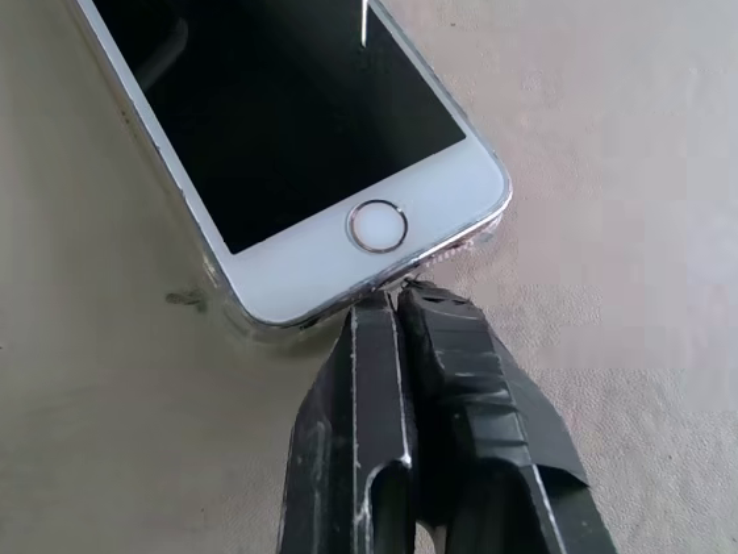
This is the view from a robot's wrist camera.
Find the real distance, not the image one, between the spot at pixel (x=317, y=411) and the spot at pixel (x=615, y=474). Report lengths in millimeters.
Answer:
It comes to 70 mm.
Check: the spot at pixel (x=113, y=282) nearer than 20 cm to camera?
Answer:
Yes.
